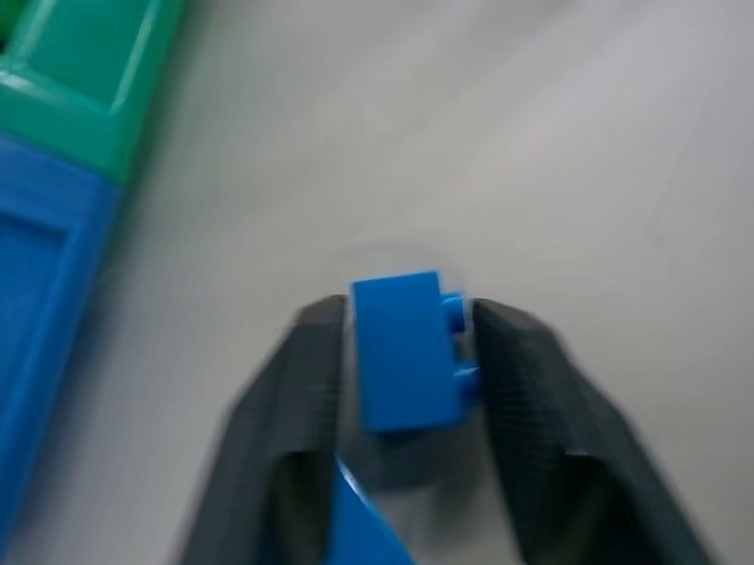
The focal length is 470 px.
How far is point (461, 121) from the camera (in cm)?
12.9
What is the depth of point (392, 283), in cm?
10.6
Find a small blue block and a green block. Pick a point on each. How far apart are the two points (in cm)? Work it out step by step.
Small blue block: at (407, 324), depth ≈ 10.0 cm
Green block: at (92, 106), depth ≈ 10.9 cm
Difference in the image plane ≈ 9.0 cm
Depth difference = 10.9 - 10.0 = 0.9 cm
Total distance = √(difference in the image plane² + depth difference²) = √(9.0² + 0.9²) = 9.0 cm
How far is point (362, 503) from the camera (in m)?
0.090
